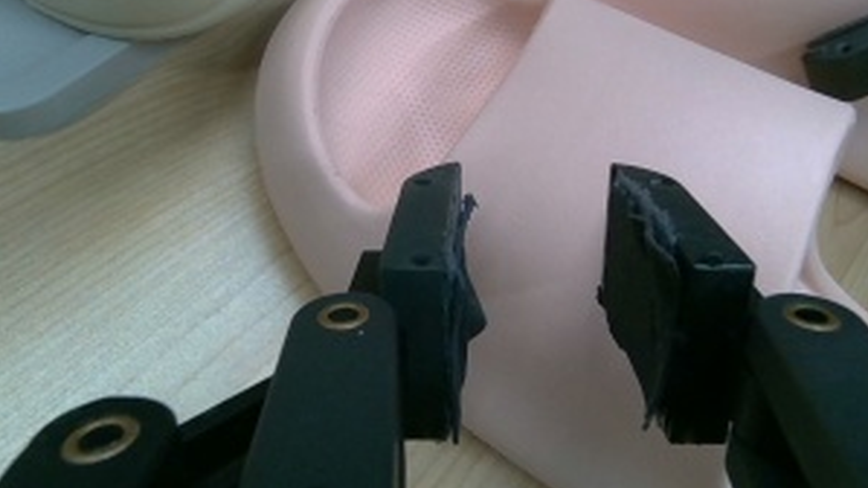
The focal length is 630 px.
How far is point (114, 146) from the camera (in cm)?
16.5
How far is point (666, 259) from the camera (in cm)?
7.9
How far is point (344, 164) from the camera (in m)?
0.165
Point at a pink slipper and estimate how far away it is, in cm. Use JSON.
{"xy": [434, 65], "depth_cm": 18.3}
